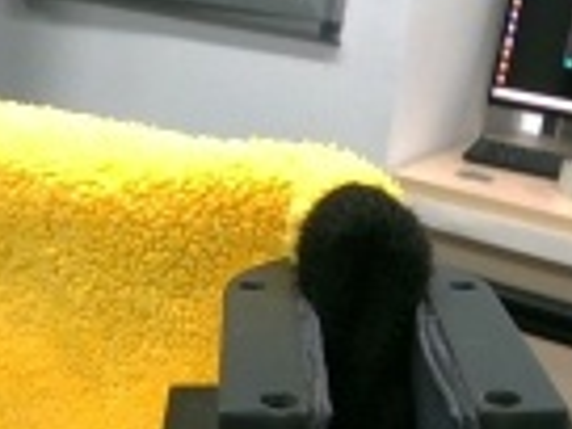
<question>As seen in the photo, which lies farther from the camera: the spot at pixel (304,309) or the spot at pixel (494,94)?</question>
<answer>The more distant is the spot at pixel (494,94).</answer>
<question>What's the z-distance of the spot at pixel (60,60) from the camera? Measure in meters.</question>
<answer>It's 1.6 meters away.</answer>
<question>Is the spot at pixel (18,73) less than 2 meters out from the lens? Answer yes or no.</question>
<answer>yes</answer>
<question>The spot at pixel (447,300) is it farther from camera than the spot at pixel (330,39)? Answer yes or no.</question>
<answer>no</answer>
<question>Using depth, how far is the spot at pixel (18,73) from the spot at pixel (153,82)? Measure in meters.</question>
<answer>0.3 meters or so.</answer>
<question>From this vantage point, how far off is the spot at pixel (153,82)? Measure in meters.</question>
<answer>It's about 1.5 meters away.</answer>
